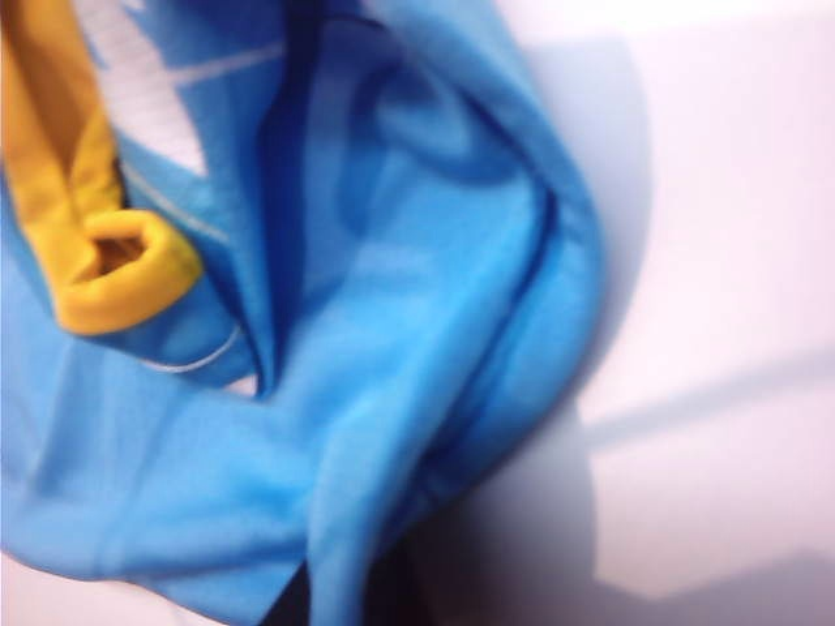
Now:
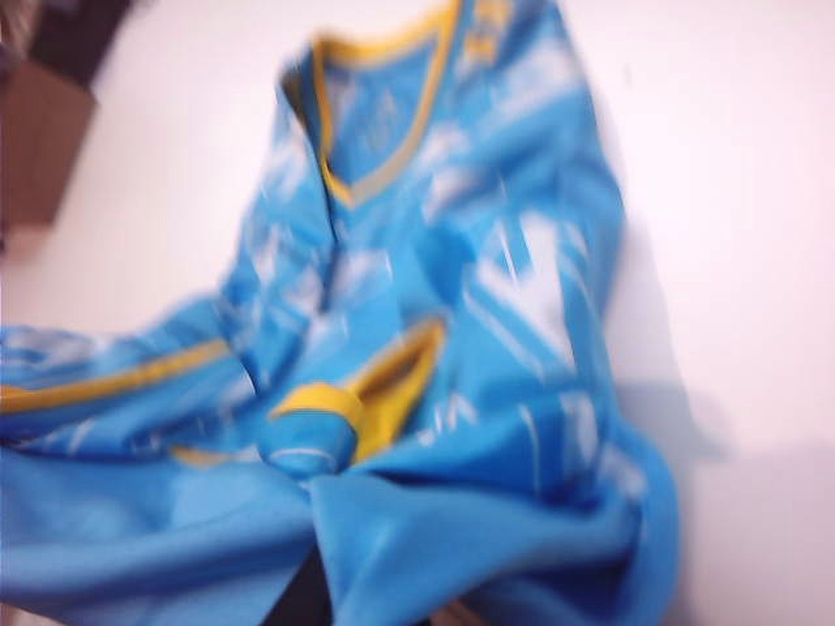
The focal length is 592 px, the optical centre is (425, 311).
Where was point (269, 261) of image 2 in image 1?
out of view
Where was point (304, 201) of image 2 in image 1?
out of view
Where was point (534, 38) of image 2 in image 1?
out of view
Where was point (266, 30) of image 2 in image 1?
out of view
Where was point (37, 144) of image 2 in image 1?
out of view
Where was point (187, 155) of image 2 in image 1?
out of view
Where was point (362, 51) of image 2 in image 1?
out of view
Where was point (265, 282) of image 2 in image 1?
out of view
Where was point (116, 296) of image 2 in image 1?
out of view
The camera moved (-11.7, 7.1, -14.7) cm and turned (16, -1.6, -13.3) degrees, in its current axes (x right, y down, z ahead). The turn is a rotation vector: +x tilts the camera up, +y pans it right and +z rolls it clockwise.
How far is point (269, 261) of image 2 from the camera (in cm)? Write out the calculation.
Same point in image 1: out of view, so can't triangulate
Depth by eye ≈ 39.0 cm
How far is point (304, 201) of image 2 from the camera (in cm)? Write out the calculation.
Same point in image 1: out of view, so can't triangulate
Depth by eye ≈ 38.5 cm
